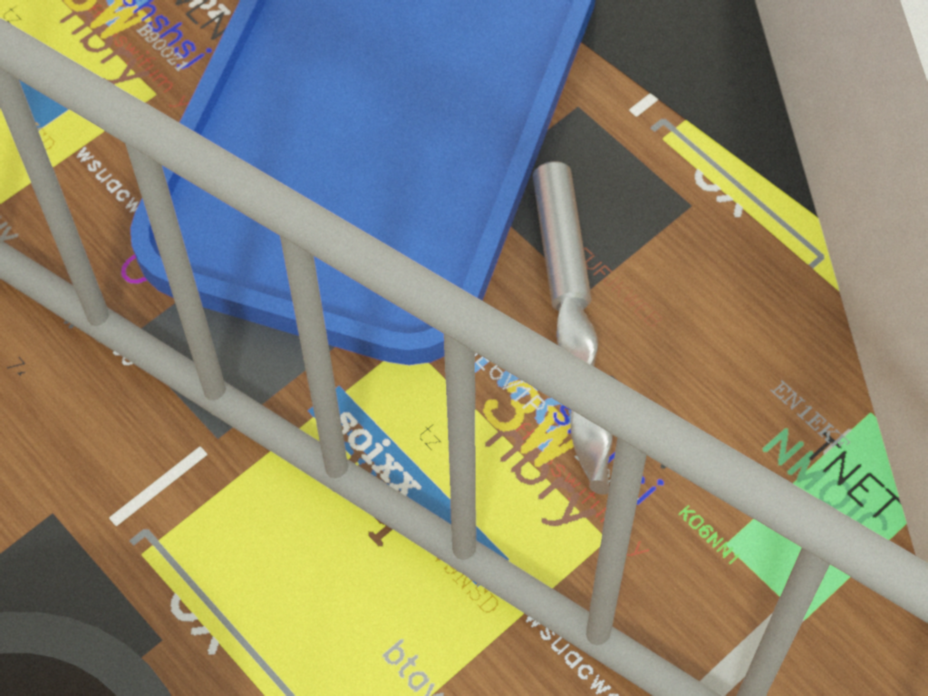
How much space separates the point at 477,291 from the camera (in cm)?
55.7

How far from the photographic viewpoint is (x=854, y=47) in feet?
1.70

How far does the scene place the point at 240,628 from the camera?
0.52 metres

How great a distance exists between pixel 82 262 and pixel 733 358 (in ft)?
0.66

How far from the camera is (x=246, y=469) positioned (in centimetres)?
54.2

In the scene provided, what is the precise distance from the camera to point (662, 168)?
59.1cm

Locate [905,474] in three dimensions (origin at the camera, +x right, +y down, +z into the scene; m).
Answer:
(0.130, 0.037, 0.525)

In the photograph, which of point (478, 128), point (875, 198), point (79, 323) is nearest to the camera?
point (875, 198)

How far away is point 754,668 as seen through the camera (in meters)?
0.44

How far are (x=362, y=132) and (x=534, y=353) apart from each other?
0.23 metres

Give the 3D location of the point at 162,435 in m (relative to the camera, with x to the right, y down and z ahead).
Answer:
(-0.093, 0.027, 0.547)

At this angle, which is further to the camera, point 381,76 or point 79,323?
point 381,76

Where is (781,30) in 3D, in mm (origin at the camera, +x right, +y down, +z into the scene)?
(106, -106, 593)

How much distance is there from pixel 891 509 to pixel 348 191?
20.0 cm

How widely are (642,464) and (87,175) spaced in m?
0.27

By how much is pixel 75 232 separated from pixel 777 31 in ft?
0.81

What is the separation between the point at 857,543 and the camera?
360mm

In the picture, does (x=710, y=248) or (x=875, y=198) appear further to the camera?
(x=710, y=248)

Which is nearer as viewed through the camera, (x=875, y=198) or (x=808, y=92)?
(x=875, y=198)

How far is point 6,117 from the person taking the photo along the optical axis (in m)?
0.45

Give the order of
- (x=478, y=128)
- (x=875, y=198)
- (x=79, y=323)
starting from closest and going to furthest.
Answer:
(x=875, y=198), (x=79, y=323), (x=478, y=128)

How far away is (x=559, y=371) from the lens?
379 millimetres

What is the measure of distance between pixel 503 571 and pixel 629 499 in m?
0.11
